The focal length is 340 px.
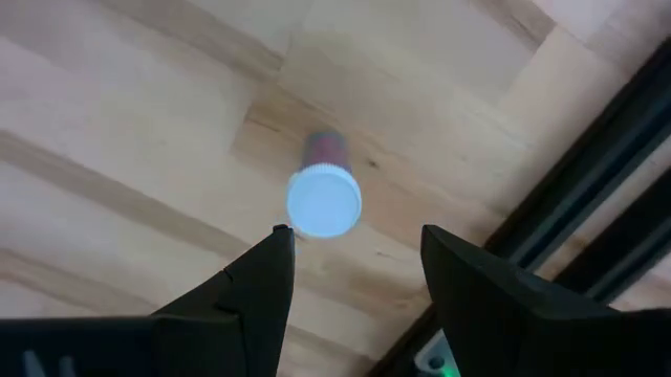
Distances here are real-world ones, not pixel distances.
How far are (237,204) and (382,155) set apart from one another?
3.31 inches

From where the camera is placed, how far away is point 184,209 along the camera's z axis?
0.192 m

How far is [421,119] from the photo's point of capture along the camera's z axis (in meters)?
0.171

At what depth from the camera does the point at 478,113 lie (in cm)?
16.9

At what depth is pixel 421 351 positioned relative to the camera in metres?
0.205

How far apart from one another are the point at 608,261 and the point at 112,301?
29.9cm

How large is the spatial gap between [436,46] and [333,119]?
0.059 metres

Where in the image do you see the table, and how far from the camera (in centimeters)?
(125, 125), 17.3 centimeters

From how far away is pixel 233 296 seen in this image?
0.210ft

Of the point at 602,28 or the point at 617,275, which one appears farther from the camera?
the point at 617,275

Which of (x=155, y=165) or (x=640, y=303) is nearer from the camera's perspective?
(x=155, y=165)

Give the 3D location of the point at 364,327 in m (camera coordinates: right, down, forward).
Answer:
(0.021, 0.094, 0.224)

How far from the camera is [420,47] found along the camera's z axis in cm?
15.8

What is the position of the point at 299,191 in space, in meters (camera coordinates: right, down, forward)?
(-0.012, 0.002, 0.121)

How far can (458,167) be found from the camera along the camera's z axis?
0.181 m

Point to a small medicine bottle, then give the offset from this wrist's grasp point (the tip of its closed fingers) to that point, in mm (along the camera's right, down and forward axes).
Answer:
(324, 189), offset (-14, -17, 13)

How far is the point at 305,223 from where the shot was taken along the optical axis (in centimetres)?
12.6

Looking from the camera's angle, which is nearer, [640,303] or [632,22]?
[632,22]

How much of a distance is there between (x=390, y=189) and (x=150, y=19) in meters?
0.142
